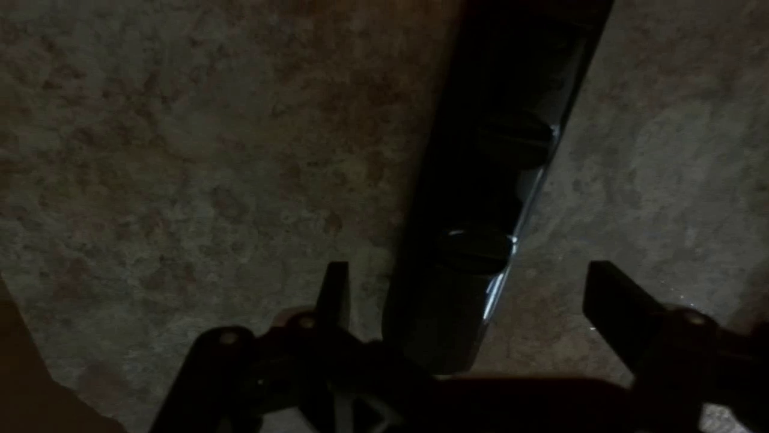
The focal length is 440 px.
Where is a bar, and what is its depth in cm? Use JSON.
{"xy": [475, 186], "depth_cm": 16.4}
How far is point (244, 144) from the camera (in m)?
0.17
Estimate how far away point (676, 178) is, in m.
0.20
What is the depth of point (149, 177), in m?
0.17
